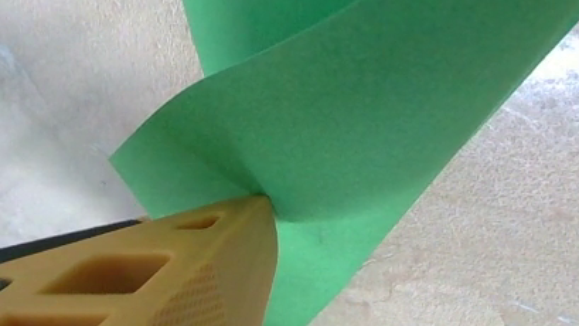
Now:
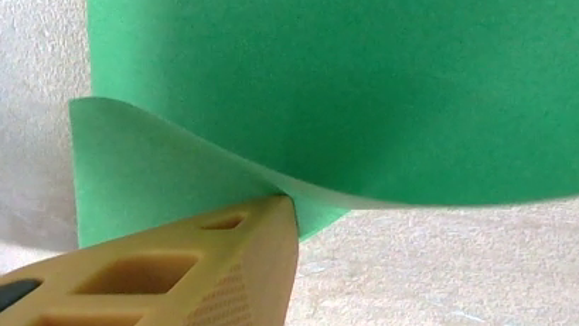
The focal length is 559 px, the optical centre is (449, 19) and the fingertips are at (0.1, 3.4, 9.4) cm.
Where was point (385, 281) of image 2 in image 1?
[445, 268]
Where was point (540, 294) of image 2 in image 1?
out of view
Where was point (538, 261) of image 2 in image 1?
[577, 253]
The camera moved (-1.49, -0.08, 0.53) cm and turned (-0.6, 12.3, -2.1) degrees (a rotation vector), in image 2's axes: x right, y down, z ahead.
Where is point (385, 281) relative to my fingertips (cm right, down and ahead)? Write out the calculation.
Same point in image 1: (445, 268)
Lens distortion: small
With the camera's turn undone = (445, 268) rotated by (0.6, -12.3, 2.1) degrees = (314, 265)
Disparity in x = 314 - 385 = -71 px
Pixels from centre = 314 - 449 = -135 px
Depth = (focal length * move right - pixels from centre * move ahead) / disparity = (559 * (-1.49) - (-135) * 0.53) / (-71) = (-832.91 - (-71.55)) / (-71) = -761.36 / (-71) = 10.7 cm
Right of the camera = (x - centre x) * depth / focal length = (385 - 449) * 10.7 / 559 = -1.2 cm
Down from the camera = (y - centre y) * depth / focal length = (281 - 19) * 10.7 / 559 = 5.0 cm
From the fingertips = (right, down, depth) - fingertips = (-1.2, 5.0, 10.7) - (0.1, 3.4, 9.4) = (-1.3, 1.6, 1.3) cm
Between the fingers? no
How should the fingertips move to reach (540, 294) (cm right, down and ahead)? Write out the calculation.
Same point in image 1: out of view, so can't triangulate
Estimated depth: about 9.6 cm
Right of the camera = (x - centre x) * depth / focal length = (540 - 449) * 9.6 / 559 = 1.6 cm
Down from the camera = (y - centre y) * depth / focal length = (294 - 19) * 9.6 / 559 = 4.7 cm
From the fingertips = (right, down, depth) - fingertips = (1.6, 4.7, 9.6) - (0.1, 3.4, 9.4) = (1.5, 1.3, 0.2) cm
Between the fingers? maybe
